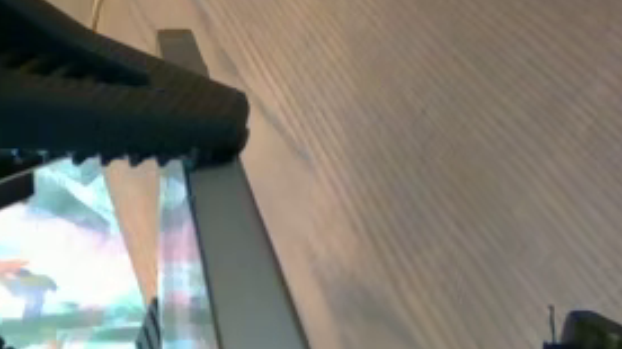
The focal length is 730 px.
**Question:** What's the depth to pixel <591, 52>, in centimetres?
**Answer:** Approx. 28.3 centimetres

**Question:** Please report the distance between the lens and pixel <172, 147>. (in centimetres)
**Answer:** Approx. 9.4 centimetres

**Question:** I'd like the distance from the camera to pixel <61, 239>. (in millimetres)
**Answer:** Approx. 999 millimetres

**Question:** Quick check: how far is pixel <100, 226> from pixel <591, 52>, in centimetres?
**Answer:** Approx. 82.8 centimetres

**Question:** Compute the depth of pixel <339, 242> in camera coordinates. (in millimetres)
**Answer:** Approx. 406 millimetres

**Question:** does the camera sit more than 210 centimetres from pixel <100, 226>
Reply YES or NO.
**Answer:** NO

